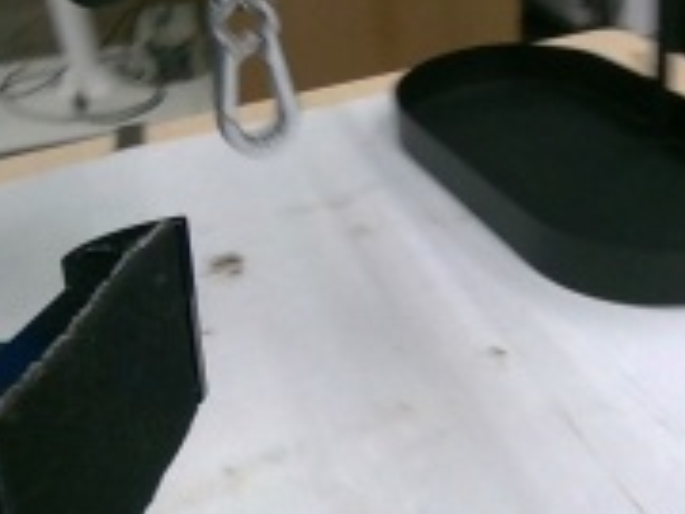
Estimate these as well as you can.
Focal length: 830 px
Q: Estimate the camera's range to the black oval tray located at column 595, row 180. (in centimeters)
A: Roughly 46.5cm.
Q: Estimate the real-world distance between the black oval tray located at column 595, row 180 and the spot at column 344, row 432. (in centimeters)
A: Roughly 23.0cm.
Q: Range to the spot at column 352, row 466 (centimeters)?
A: Roughly 31.0cm.
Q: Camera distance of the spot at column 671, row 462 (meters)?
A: Roughly 0.288m.
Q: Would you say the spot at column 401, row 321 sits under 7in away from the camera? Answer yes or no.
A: No.
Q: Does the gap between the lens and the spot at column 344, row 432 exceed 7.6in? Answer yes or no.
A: Yes.
